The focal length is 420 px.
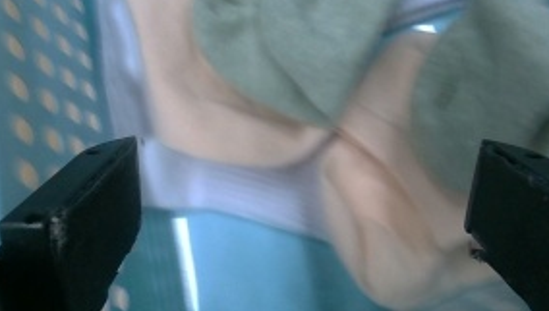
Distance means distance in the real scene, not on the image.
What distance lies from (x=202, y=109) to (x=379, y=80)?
0.079 m

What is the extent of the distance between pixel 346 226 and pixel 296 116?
0.154 ft

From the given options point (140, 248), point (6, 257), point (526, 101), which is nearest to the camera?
point (6, 257)

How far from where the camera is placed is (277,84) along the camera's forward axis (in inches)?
6.55

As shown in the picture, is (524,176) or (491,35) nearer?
(524,176)

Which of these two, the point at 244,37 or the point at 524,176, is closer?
the point at 524,176

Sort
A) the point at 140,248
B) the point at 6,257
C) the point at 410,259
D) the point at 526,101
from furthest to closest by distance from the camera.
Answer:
the point at 140,248 → the point at 410,259 → the point at 526,101 → the point at 6,257

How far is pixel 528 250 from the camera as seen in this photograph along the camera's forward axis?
7.7 centimetres

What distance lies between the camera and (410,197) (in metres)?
0.164

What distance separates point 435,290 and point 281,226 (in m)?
0.065

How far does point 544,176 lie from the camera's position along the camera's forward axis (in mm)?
75

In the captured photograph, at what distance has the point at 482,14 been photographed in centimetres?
13.7

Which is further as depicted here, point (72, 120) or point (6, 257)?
point (72, 120)

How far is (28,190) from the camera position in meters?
0.129

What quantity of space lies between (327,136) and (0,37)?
0.403ft

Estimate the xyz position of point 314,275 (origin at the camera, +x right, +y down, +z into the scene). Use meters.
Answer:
(0.017, 0.051, 0.181)

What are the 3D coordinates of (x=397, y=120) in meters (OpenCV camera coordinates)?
(0.051, -0.015, 0.177)

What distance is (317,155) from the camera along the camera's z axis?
176 mm

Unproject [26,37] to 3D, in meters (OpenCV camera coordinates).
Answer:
(-0.089, -0.042, 0.146)

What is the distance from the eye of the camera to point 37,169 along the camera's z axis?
0.444 ft

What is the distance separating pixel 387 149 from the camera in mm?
172

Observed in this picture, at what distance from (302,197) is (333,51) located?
62 millimetres
